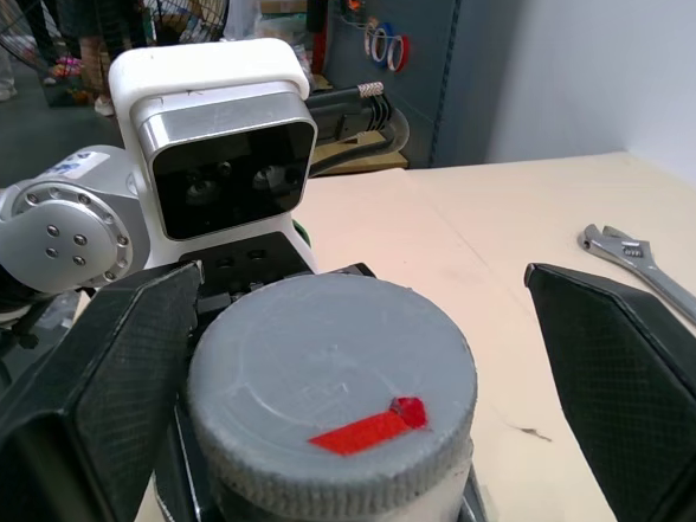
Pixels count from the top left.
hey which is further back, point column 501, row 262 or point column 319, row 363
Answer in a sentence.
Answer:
Point column 501, row 262 lies farther out.
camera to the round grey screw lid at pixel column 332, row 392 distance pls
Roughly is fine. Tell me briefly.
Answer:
Roughly 7 centimetres from the viewpoint.
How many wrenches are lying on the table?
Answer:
One wrench
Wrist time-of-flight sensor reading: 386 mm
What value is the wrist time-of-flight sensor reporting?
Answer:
The wrist time-of-flight sensor is reporting 386 mm.
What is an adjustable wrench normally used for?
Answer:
It is used for gripping and turning nuts and bolts of different sizes.
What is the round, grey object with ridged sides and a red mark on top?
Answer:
It is the screw lid of a container.
